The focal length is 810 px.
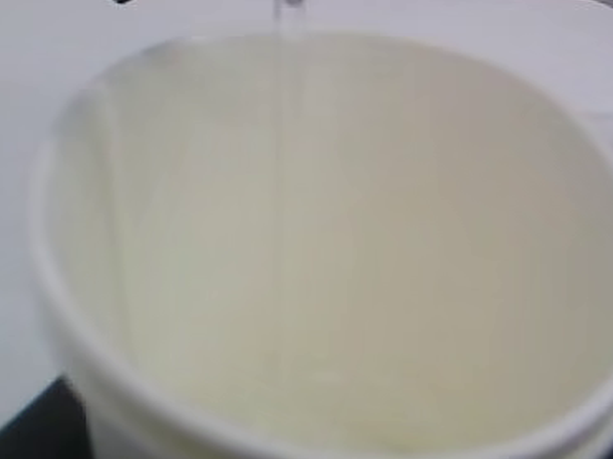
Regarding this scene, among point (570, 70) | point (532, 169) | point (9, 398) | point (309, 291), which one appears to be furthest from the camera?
point (570, 70)

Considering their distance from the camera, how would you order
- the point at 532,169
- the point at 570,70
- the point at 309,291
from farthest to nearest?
the point at 570,70 → the point at 309,291 → the point at 532,169

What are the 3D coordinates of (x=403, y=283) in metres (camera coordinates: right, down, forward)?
(0.016, 0.009, 0.135)

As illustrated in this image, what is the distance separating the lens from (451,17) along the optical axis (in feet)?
1.74

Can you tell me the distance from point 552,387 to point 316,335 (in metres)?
0.05

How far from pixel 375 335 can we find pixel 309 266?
17 mm

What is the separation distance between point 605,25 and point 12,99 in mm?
365

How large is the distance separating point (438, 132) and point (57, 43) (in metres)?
0.41

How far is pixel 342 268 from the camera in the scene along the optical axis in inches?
5.45

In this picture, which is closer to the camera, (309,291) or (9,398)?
(309,291)

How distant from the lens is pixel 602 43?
499 mm

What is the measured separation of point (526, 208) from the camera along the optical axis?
11.5 centimetres

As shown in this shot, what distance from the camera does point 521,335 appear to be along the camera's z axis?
4.59 inches

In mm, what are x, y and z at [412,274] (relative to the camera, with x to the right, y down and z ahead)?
(17, 7, 133)

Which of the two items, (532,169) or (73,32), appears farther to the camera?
(73,32)

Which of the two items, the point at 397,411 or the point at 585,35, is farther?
the point at 585,35

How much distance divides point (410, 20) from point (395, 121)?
0.42 metres

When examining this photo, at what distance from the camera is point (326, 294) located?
14.2 cm

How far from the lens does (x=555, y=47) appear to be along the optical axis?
0.49 meters

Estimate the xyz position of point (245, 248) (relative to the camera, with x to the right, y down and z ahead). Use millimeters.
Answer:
(-10, 3, 135)

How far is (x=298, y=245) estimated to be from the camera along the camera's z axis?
13.7cm

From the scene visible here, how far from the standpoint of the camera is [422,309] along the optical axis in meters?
0.14

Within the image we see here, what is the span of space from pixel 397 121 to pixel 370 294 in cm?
3.2
